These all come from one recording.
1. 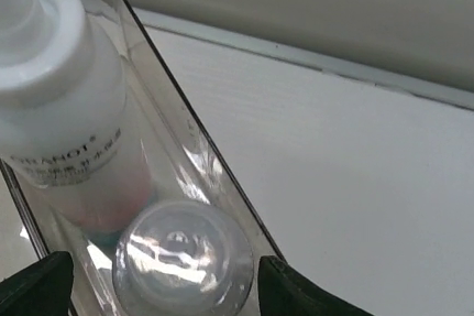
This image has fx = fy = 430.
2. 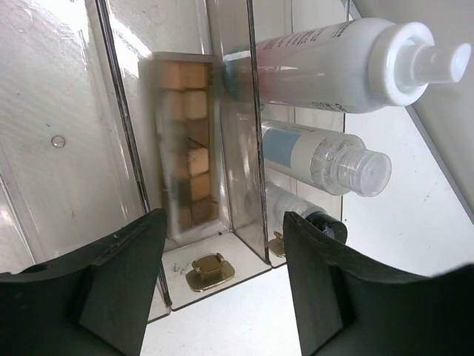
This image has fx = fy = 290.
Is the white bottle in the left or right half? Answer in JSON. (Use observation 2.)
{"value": "right"}
